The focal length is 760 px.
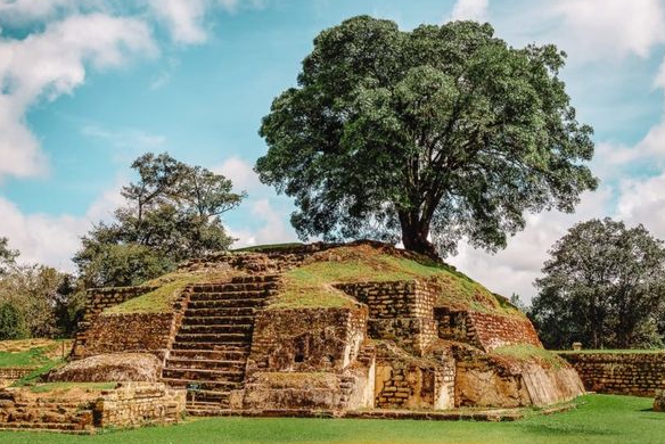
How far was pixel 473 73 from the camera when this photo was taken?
70.0 feet

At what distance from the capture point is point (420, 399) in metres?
14.6

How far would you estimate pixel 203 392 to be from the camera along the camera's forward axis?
14.4 m

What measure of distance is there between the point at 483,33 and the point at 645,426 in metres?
15.3

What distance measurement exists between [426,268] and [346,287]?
408 centimetres

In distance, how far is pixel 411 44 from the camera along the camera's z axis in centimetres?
2303

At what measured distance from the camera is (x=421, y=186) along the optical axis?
2361 centimetres

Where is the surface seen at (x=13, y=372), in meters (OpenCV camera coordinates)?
(-8.53, 4.03, 20.27)

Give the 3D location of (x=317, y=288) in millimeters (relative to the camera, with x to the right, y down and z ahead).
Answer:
(-342, 1489, 16915)

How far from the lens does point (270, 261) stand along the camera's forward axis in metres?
21.4

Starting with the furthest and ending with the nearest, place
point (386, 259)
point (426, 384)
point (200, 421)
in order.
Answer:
point (386, 259) > point (426, 384) > point (200, 421)

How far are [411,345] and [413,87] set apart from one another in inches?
325

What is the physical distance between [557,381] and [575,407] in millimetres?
1519

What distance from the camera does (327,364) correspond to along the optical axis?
48.0 feet

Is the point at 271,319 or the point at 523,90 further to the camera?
the point at 523,90

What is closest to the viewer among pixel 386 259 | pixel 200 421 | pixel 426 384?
pixel 200 421

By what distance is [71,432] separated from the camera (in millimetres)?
10570

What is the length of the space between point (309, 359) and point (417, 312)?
289 cm

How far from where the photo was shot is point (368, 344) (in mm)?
15592

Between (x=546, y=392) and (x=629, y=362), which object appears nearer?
(x=546, y=392)

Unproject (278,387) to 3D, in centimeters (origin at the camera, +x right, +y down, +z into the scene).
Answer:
(-97, 298, 1359)

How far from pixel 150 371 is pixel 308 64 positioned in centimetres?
1327

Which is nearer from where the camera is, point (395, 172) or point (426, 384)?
point (426, 384)
